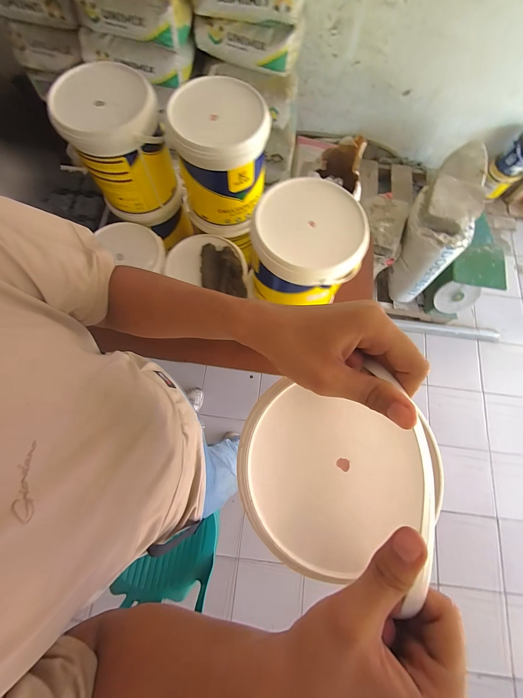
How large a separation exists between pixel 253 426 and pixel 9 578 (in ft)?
0.623

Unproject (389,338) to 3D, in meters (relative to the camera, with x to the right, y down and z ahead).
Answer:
(0.081, -0.007, 0.175)

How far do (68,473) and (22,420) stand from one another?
0.199 ft

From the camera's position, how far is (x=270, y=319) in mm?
217

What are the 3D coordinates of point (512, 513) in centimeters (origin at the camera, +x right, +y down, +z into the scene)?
(117.2, 76.9, 128.8)

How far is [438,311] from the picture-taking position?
1437mm

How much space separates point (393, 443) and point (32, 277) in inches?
13.46

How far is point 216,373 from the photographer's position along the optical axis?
1.413m

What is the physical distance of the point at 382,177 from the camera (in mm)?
1778

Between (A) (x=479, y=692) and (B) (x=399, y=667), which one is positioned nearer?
(B) (x=399, y=667)

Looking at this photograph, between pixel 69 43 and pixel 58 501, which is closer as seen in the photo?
pixel 58 501

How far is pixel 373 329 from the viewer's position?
0.175 m

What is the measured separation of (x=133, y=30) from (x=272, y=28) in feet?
1.419

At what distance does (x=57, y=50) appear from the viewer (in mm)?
957

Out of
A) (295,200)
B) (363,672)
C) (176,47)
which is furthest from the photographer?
(176,47)

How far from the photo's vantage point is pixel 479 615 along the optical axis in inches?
46.33

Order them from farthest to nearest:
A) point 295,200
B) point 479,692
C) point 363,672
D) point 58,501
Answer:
point 479,692 > point 295,200 > point 58,501 > point 363,672

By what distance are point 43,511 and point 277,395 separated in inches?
7.86

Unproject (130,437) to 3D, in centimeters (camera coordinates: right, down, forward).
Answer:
(-14.4, 9.7, 30.3)

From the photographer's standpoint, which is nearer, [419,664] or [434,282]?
[419,664]

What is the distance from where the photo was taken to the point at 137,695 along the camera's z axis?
0.219 m

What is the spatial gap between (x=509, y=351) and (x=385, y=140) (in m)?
1.417

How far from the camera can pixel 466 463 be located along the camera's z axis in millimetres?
1360
